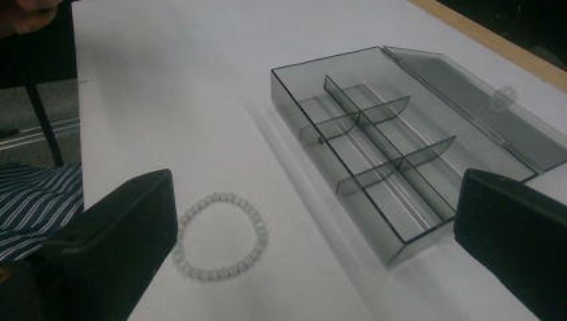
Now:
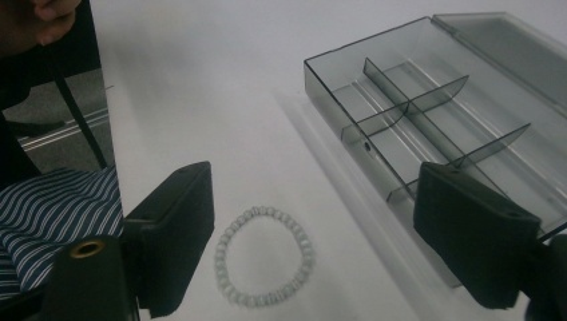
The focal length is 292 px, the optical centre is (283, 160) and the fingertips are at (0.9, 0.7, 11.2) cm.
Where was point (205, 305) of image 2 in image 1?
[158, 278]
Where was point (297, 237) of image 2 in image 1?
[253, 220]
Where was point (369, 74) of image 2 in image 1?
[329, 90]
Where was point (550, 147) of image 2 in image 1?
[471, 156]
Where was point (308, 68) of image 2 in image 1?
[274, 77]
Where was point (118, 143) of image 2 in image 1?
[85, 135]
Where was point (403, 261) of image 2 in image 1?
[347, 245]
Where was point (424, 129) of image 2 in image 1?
[374, 137]
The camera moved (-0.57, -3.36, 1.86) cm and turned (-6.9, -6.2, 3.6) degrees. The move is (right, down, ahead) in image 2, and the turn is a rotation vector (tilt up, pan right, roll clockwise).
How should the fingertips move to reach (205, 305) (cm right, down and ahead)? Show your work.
In image 1: (158, 278)
Lens distortion: small
Without the rotation = (158, 278) rotated by (6.9, 6.2, -3.6) degrees = (204, 241)
Disparity in y = 241 - 305 = -64 px
Pixels from centre = 241 - 160 = 81 px
Depth = (focal length * move down - pixels from centre * move ahead) / disparity = (292 * (-3.36) - 81 * 1.86) / (-64) = (-981.12 - 150.66) / (-64) = -1131.78 / (-64) = 17.7 cm
Right of the camera = (x - centre x) * depth / focal length = (205 - 283) * 17.7 / 292 = -4.7 cm
Down from the camera = (y - centre y) * depth / focal length = (305 - 160) * 17.7 / 292 = 8.8 cm
Offset = (right, down, depth) - fingertips = (-4.7, 8.8, 17.7) - (0.9, 0.7, 11.2) = (-5.6, 8.1, 6.5) cm
Is that point where the fingertips would close? no
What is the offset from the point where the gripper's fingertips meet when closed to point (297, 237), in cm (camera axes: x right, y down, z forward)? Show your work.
In image 1: (253, 220)
Lens distortion: small
Without the rotation = (253, 220) rotated by (6.9, 6.2, -3.6) degrees = (288, 185)
Disparity in y = 185 - 237 = -52 px
Pixels from centre = 185 - 160 = 25 px
Depth = (focal length * move down - pixels from centre * move ahead) / disparity = (292 * (-3.36) - 25 * 1.86) / (-52) = (-981.12 - 46.5) / (-52) = -1027.62 / (-52) = 19.8 cm
Right of the camera = (x - centre x) * depth / focal length = (297 - 283) * 19.8 / 292 = 0.9 cm
Down from the camera = (y - centre y) * depth / focal length = (237 - 160) * 19.8 / 292 = 5.2 cm
Offset = (right, down, depth) - fingertips = (0.9, 5.2, 19.8) - (0.9, 0.7, 11.2) = (0.0, 4.5, 8.6) cm
Is that point where the fingertips would close? no
